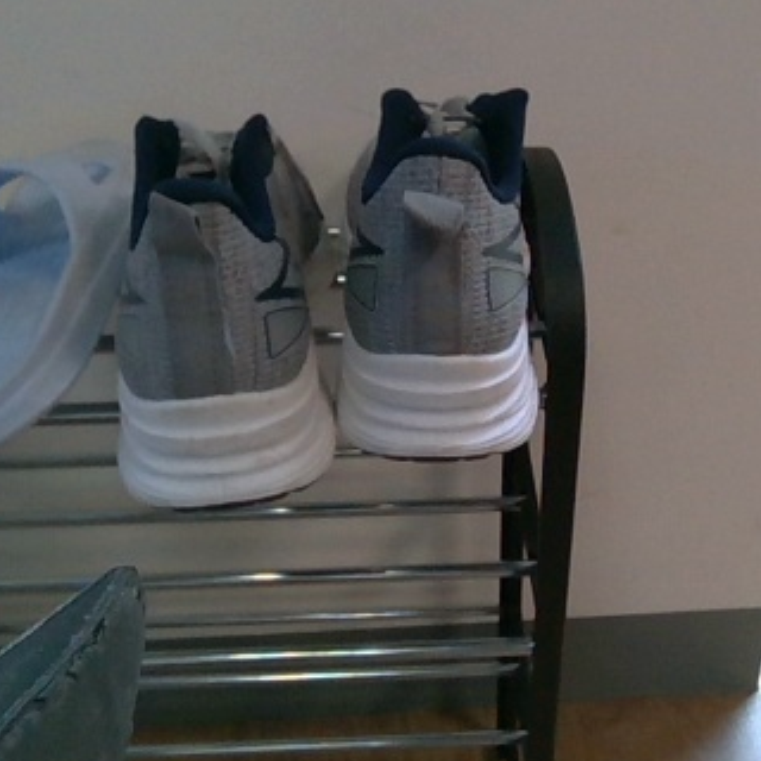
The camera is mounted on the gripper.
How far away from the fingertips is the grey sneaker at [219, 395] in centimeters?
25.6 cm
How far ahead of your fingertips is the pale blue slide at [15, 246], counting only the way the gripper faces in centimeters?
30.6 cm
Left or right of the gripper: the pale blue slide at [15, 246]?
left
